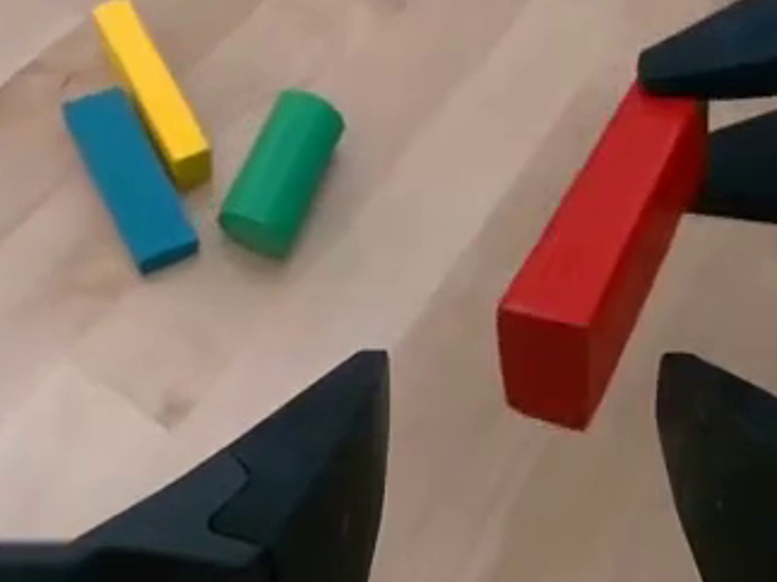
**The green cylinder: left or right of the hand?**
left

**How far left/right must the TCP travel to sit in line with the blue bar at (128,179), in millimetres? Leave out the unit. Use signs: + is left.**
131

**L/R offset to the yellow bar at (152,87) from the tips, in millimetres? Leave out the unit. Use signs: + is left.**
125

**In the eye-in-hand camera, how far vertically is the yellow bar at (152,87) from the gripper's approach line, in millimetres? Leave out the unit. Count down as positive.**
-17

**remaining TCP advance to the green cylinder, in millimetres? Leave out the unit.**
192

**Estimate how much forward motion is left before the fingertips draw level with the blue bar at (128,179). I need it in millimetres. Leave out the unit.**
186

